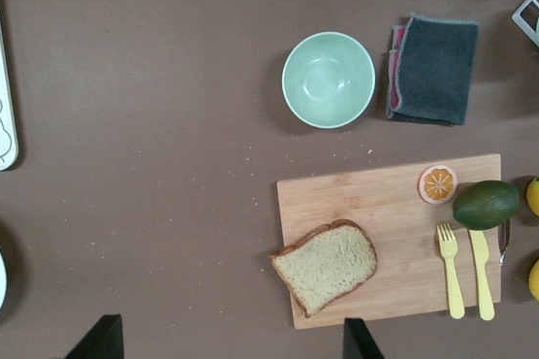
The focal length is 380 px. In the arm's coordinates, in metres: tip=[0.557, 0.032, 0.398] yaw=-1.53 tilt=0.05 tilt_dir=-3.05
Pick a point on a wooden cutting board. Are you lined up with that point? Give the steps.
Wooden cutting board: at (380, 198)
Where the gripper would land: (250, 185)
Offset right in the picture: about 0.190 m
Offset up in the picture: about -0.021 m
Picture right, in the arm's axes = (cos(yaw), sin(yaw)) = (cos(-1.53), sin(-1.53)) = (0.041, -0.999)
Picture up, in the arm's axes = (-sin(yaw), cos(yaw)) = (0.999, 0.041)
Move = offset right * picture right + offset up * picture up = 0.190 * (0.041, -0.999) + (-0.021) * (0.999, 0.041) = (-0.013, -0.191) m
Target = tip + move = (0.557, 0.032) + (-0.013, -0.191) = (0.544, -0.159) m
Length of the move = sqrt((-0.013)^2 + (-0.191)^2) = 0.191 m
Lined up (within 0.02 m)? 0.191 >= 0.02, so no
